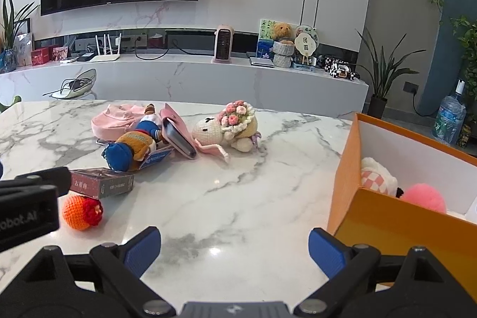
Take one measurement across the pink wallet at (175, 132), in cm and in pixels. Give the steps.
Physical size ≈ 9.3 cm
Edge pixels: (159, 114), (196, 154)
Size in pixels = √((196 − 159)² + (154 − 114)²) = 54 px
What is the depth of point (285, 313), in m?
0.052
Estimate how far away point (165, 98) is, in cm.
163.5
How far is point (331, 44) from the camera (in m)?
1.713
